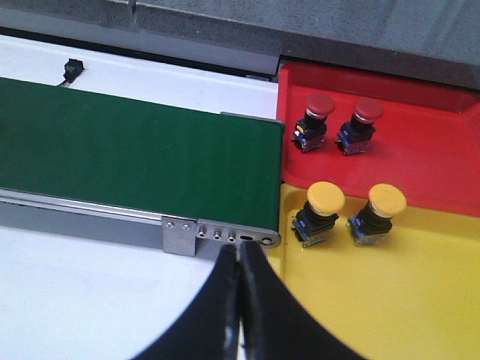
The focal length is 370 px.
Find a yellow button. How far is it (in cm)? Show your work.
Position in the image: (325, 198)
Edges: (318, 182), (333, 213)
Size in the image = sqrt((333 - 318)**2 + (213 - 182)**2) = 34 px
Physical size ~ 3.6 cm
Distance = focal length * physical size / size in the image = 370 * 3.6 / 34 = 39.2 cm
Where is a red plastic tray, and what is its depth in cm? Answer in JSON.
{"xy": [424, 150], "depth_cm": 53.1}
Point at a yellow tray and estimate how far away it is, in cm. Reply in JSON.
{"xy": [399, 298], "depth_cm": 38.3}
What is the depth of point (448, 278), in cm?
40.4
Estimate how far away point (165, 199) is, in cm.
35.2
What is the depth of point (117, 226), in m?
0.407
